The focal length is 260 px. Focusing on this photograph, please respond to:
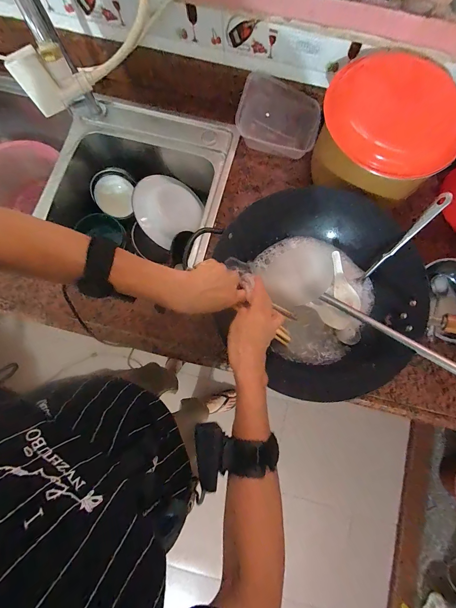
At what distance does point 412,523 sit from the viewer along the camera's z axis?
1.038 metres

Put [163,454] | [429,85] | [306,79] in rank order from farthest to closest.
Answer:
[306,79] > [429,85] > [163,454]

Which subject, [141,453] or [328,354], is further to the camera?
[328,354]

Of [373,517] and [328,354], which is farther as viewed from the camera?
[373,517]

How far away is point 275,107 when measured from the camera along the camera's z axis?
1.862 ft

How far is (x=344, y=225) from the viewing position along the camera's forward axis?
0.493m

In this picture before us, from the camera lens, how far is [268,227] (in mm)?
510

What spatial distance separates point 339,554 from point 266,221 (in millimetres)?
1493

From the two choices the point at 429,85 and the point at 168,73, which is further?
the point at 168,73

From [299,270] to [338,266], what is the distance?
74 millimetres

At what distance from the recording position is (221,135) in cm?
60.3

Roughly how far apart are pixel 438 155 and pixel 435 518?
131.6 cm

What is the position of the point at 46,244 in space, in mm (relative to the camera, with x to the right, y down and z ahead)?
(-173, -57, 260)

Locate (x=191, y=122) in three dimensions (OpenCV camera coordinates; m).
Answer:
(-0.080, -0.414, 0.607)

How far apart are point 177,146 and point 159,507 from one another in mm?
682

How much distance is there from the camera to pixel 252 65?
1.726 ft

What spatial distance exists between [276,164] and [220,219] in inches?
7.05

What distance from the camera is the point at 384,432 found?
1.286 meters

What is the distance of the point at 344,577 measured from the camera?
110.9 cm

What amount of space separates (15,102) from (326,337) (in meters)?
0.929

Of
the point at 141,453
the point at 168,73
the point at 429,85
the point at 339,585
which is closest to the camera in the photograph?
the point at 141,453

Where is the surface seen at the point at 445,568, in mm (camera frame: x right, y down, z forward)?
(788, 954, 913)

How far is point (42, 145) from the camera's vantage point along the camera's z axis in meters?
0.738
